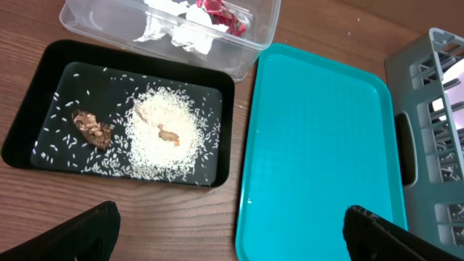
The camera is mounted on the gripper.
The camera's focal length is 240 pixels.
Grasp planning: width of the brown scrap seen at (96, 130)?
Answer: Maybe 1.0 inches.
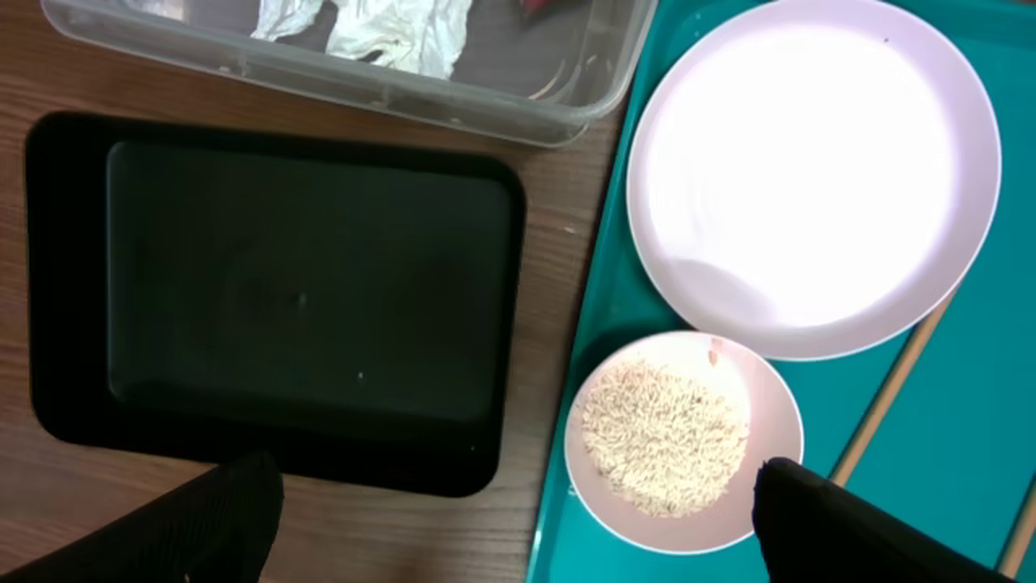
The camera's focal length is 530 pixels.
Grasp planning: width of the rice seen at (664, 415)?
Answer: Maybe 3.6 inches.
